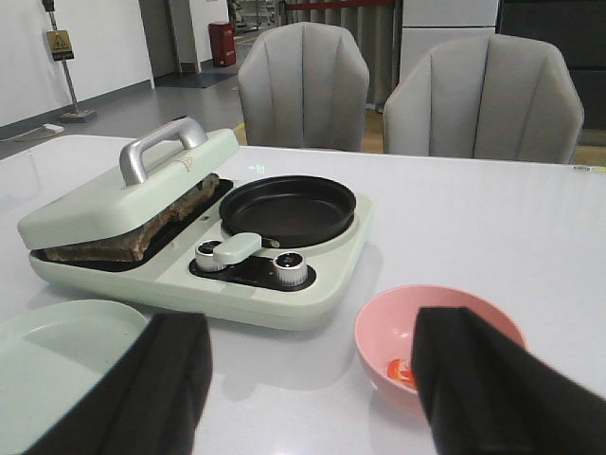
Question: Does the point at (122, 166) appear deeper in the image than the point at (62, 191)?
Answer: no

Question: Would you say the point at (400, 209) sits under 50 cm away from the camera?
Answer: no

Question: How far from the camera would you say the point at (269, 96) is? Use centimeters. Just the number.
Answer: 176.4

